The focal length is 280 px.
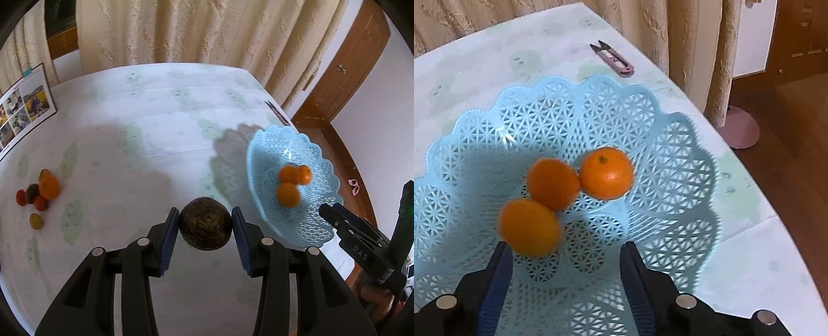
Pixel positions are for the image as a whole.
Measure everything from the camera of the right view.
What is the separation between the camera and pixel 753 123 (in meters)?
1.226

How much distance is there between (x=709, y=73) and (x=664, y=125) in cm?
84.2

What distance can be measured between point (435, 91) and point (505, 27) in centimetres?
18.5

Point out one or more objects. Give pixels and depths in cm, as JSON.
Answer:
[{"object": "blue basket", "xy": [658, 136], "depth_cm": 20.5}]

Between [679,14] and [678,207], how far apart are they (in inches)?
30.77

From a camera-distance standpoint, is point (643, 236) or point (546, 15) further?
point (546, 15)

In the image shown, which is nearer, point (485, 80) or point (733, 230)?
point (733, 230)

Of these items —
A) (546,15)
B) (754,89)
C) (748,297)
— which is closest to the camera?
(748,297)

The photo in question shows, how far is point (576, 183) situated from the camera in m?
0.195

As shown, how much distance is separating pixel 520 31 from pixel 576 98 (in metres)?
0.289

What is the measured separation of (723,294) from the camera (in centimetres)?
16.6

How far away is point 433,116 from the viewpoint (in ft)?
0.992

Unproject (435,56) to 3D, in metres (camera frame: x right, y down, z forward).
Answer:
(-0.323, -0.212, 0.396)

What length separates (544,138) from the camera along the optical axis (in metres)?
0.236

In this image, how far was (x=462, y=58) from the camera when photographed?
15.32 inches

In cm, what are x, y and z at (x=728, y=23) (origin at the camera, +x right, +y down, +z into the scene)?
(36.9, -46.0, 77.0)

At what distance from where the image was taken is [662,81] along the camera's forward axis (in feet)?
0.991

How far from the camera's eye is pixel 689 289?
0.123 m
